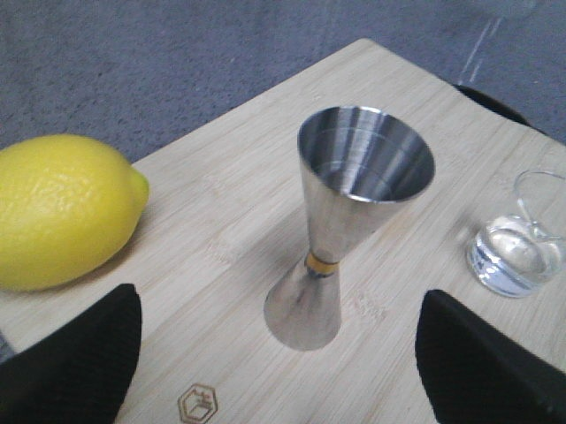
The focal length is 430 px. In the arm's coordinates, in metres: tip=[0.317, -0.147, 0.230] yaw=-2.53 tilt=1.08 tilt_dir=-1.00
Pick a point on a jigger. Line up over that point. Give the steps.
Jigger: at (366, 163)
Going straight down, the gripper lands at: (252, 422)
Offset right in the image ≈ 0.032 m
Offset up in the image ≈ 0.064 m
Image right, in the arm's axes = (cos(yaw), sin(yaw)) = (cos(-2.53), sin(-2.53)) = (-0.819, -0.574)
Image up, in the arm's axes = (-sin(yaw), cos(yaw)) = (0.574, -0.819)
Move = offset right × image right + offset up × image up = 0.032 × (-0.819, -0.574) + 0.064 × (0.574, -0.819) = (0.011, -0.071) m
New position = tip + move = (0.317, -0.147) + (0.011, -0.071) = (0.328, -0.218) m
Length of the move = √(0.011² + (-0.071)²) = 0.072 m
Lined up before the move (within 0.02 m)? 0.072 ≥ 0.02, so no
